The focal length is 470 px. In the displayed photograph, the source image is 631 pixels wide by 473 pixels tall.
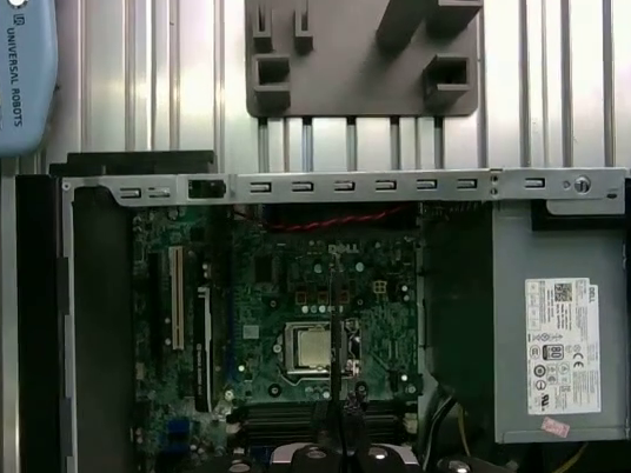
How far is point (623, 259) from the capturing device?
26.7 centimetres

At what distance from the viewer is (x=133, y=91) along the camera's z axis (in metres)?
0.41

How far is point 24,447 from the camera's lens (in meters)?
0.24

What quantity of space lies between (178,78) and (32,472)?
1.043 feet

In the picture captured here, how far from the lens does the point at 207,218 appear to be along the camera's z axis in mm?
382

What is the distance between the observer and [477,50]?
0.42m

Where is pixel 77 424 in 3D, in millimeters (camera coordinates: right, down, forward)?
(-129, 102, 249)

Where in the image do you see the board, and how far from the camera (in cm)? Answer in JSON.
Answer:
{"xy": [310, 301], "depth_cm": 40.1}

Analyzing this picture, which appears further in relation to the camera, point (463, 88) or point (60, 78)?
point (60, 78)

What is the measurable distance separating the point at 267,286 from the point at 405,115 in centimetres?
19.5

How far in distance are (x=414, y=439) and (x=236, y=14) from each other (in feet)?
1.33

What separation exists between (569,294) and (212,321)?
228mm

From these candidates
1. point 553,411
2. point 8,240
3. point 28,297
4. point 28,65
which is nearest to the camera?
point 28,297

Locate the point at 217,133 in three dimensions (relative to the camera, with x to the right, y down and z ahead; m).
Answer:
(-0.088, -0.092, 0.414)

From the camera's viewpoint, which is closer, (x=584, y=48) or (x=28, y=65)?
(x=28, y=65)

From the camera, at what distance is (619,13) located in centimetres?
43.2

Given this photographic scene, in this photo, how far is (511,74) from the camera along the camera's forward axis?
1.399 feet

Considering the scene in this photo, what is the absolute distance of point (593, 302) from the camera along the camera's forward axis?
0.27 m
